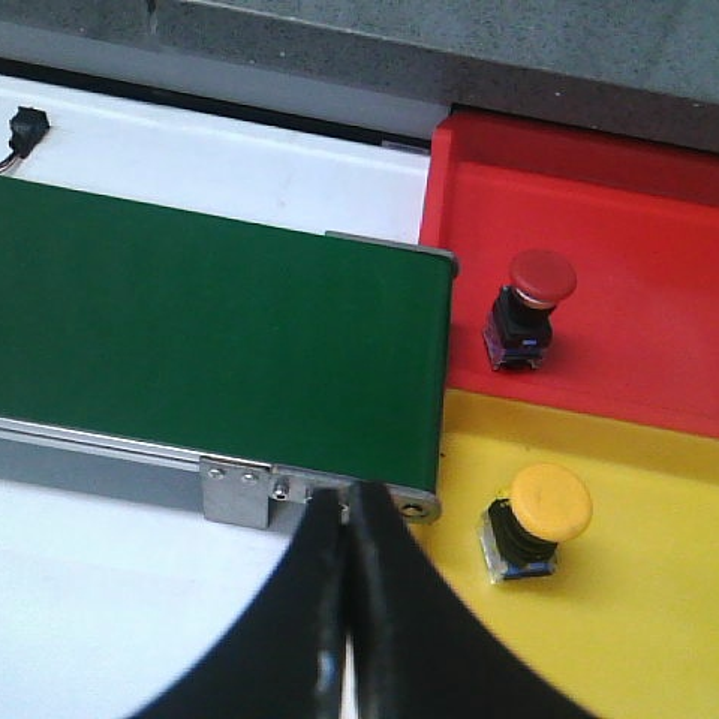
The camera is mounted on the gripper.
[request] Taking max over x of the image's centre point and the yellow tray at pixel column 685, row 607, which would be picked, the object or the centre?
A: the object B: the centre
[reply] A
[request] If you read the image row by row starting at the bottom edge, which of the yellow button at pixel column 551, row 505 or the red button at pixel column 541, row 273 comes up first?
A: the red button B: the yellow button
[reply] B
